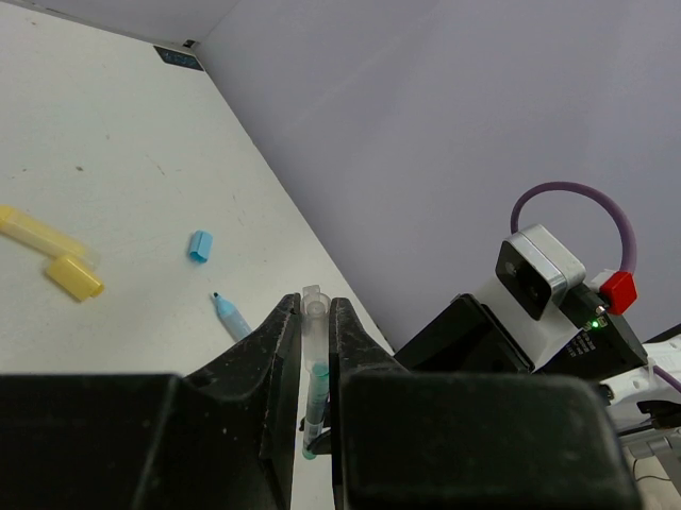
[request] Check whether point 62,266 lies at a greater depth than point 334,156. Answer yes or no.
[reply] no
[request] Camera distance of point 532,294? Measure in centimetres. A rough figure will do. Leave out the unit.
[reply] 24
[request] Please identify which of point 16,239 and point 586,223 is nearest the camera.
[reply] point 16,239
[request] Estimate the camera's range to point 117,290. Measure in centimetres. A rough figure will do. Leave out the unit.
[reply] 40
